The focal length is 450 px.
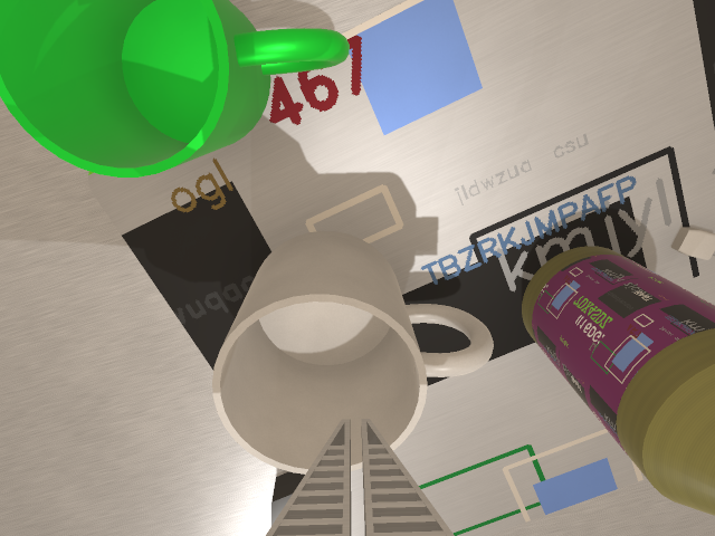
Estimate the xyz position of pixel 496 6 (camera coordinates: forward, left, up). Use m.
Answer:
(0.207, -0.064, 0.120)

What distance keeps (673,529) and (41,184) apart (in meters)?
0.47

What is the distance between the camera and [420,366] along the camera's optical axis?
0.572ft

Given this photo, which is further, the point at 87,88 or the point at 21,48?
the point at 87,88

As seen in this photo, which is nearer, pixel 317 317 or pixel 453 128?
pixel 453 128

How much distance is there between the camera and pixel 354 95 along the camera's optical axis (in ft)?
0.72

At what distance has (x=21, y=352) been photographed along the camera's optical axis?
0.853ft

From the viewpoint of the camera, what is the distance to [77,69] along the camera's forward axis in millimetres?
171

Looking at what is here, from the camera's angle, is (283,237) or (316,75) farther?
(283,237)

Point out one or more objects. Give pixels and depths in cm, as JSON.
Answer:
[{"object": "mug", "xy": [330, 352], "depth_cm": 26.2}, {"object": "plug", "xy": [695, 242], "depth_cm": 24.4}, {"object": "bottle", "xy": [634, 362], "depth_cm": 16.9}]

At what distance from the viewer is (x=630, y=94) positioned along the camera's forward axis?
0.732ft

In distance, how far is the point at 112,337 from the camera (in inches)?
10.19

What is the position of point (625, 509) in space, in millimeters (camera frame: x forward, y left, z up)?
(321, -190, -172)

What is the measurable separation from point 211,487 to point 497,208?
0.832ft

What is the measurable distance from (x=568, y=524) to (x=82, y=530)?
339 mm

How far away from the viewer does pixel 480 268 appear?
0.827 ft

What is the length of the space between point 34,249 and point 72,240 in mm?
21

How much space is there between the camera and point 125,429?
0.28 metres
